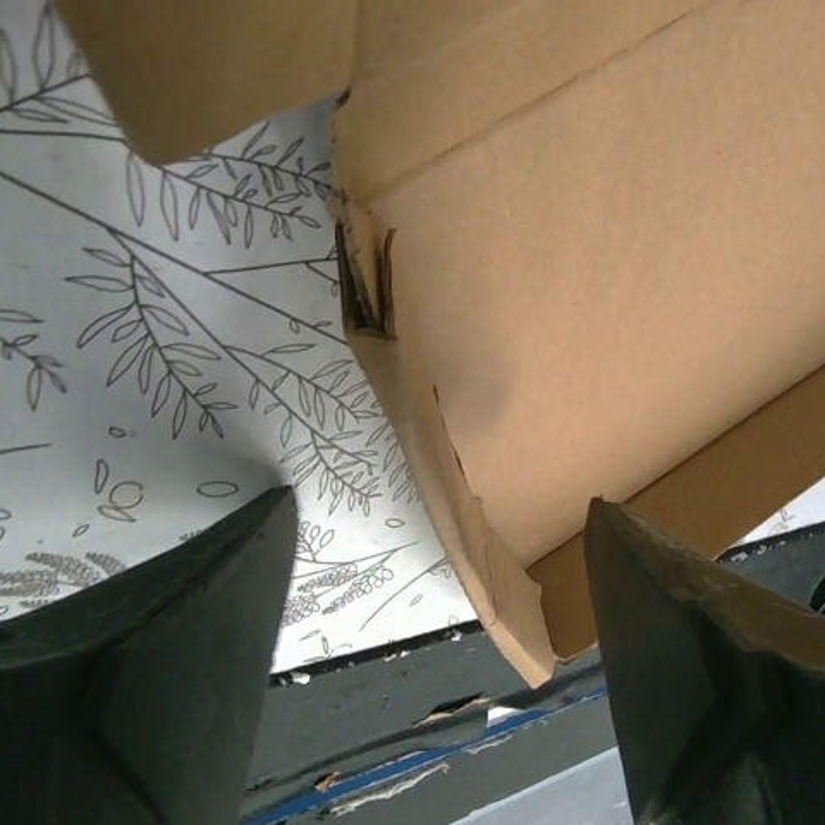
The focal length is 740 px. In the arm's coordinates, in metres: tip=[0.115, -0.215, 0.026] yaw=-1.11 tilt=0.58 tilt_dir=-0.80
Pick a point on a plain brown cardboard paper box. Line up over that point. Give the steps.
Plain brown cardboard paper box: at (698, 193)
Where the gripper would land: (440, 512)
Gap right in the picture: about 0.075 m
Gap up in the picture: about 0.045 m
Picture right, in the arm's axes = (cos(yaw), sin(yaw)) = (cos(-1.11), sin(-1.11)) = (0.445, -0.896)
Picture up, in the arm's axes = (-sin(yaw), cos(yaw)) = (0.896, 0.445)
Move = gap right * picture right + gap up * picture up = 0.075 * (0.445, -0.896) + 0.045 * (0.896, 0.445) = (0.074, -0.047) m
Target = tip + move = (0.115, -0.215) + (0.074, -0.047) = (0.189, -0.262) m
Length of the move = sqrt(0.074^2 + (-0.047)^2) = 0.088 m
Lined up already (within 0.02 m)? 0.088 >= 0.02, so no
